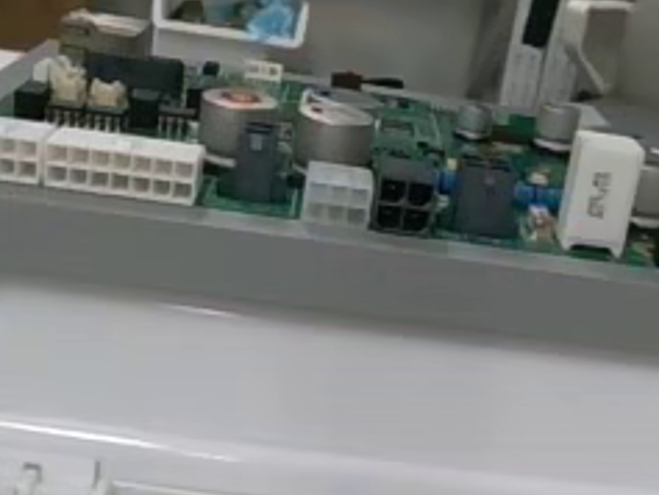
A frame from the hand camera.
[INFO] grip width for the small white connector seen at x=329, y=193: 1.4 cm
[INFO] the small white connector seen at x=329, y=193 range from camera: 23.1 cm
